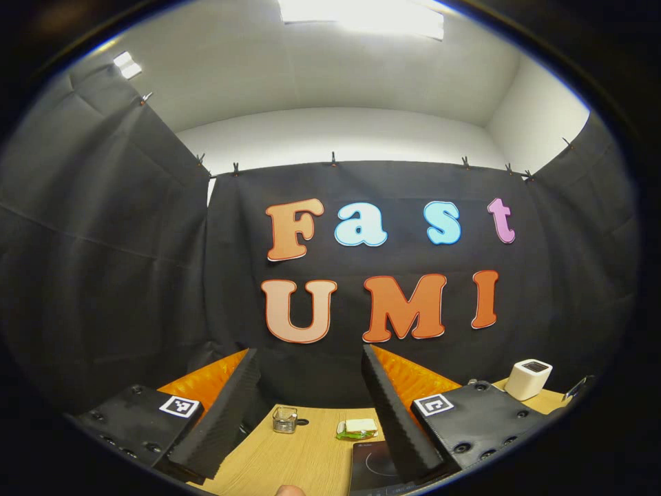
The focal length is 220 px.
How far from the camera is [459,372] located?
0.702 meters

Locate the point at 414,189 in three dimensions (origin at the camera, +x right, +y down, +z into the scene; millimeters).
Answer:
(415, -322, 983)

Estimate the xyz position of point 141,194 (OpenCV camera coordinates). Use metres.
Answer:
(-0.659, -0.224, 0.543)

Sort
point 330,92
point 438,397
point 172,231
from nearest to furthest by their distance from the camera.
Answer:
point 438,397 < point 172,231 < point 330,92

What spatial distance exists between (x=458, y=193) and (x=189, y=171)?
1347mm

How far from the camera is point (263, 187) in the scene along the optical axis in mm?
1077

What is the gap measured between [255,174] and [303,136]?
4.152 feet

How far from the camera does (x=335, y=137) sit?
201.3 cm

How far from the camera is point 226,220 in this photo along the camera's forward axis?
3.251 ft

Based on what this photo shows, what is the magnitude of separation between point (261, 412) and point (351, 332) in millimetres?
616

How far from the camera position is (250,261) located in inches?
37.52

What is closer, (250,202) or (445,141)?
(250,202)

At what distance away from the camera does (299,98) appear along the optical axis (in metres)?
1.966

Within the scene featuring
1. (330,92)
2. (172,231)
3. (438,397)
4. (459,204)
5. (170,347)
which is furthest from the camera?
(330,92)

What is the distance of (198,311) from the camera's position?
2.661 ft

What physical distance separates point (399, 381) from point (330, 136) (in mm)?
2370

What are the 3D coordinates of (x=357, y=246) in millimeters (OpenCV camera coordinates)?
(113, -5, 907)

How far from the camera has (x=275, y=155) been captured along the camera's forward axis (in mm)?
1990

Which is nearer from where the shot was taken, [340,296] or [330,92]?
[340,296]

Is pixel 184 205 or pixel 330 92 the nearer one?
pixel 184 205

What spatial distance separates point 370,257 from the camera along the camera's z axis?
2.892 feet

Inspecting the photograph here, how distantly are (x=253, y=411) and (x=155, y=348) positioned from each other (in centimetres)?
56.0

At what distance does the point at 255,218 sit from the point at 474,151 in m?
2.566
